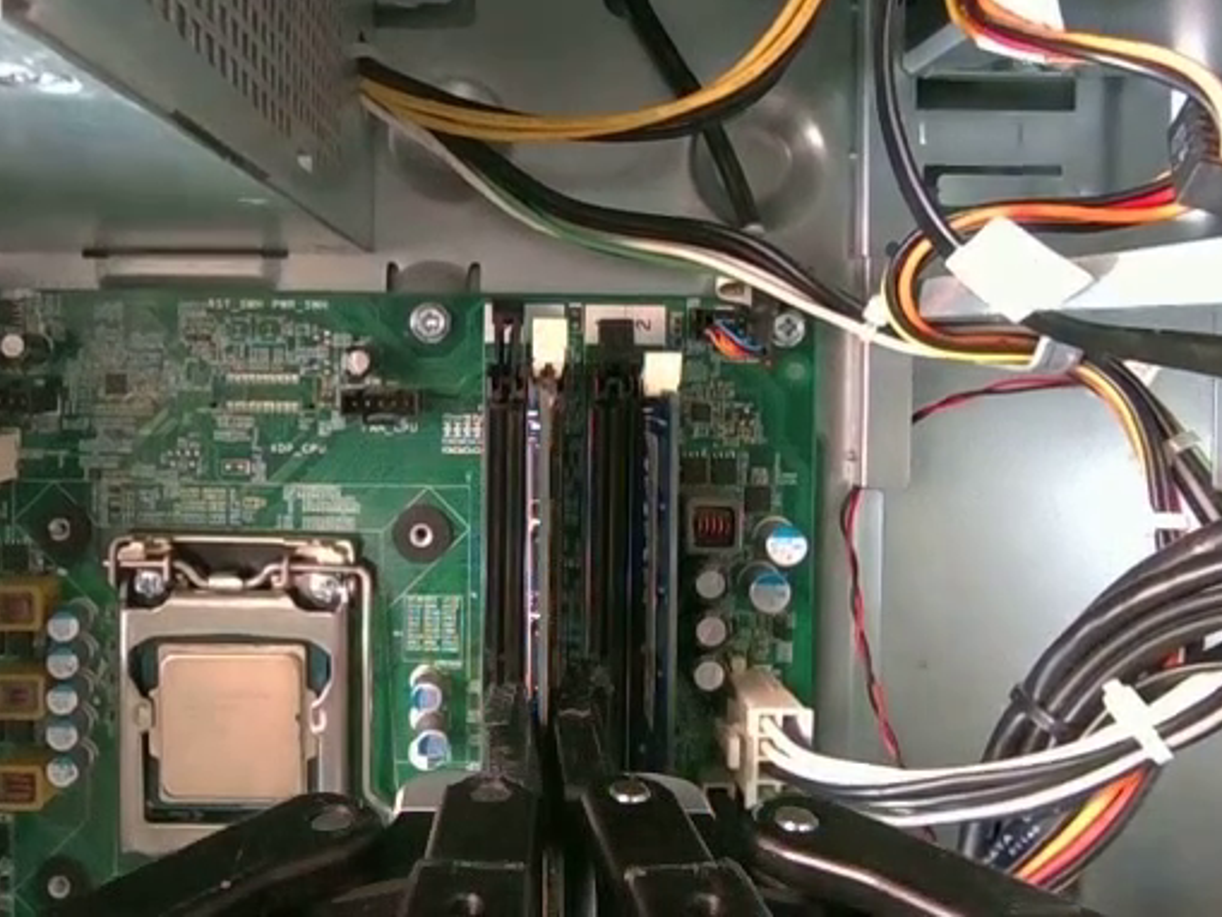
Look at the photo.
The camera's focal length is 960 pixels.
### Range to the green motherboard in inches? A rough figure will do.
8

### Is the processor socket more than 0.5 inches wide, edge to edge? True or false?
True.

